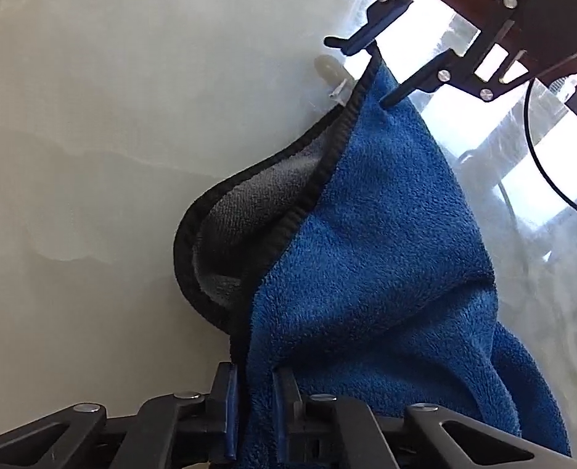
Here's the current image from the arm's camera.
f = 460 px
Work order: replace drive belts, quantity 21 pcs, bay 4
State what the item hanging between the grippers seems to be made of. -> soft, fuzzy fabric
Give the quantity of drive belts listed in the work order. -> 21 pcs
Straight-line distance, the spot at pixel <342, 188> to the point seen at <5, 129>? Round it. -> 18cm
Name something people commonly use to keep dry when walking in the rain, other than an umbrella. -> a raincoat
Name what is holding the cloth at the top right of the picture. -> a dark robotic gripper
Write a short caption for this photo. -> Two grippers holding a blue cloth with black edging
Looking at this photo, is the spot at pixel <342, 188> farther from the camera than the spot at pixel <322, 70>? Yes or no? -> no
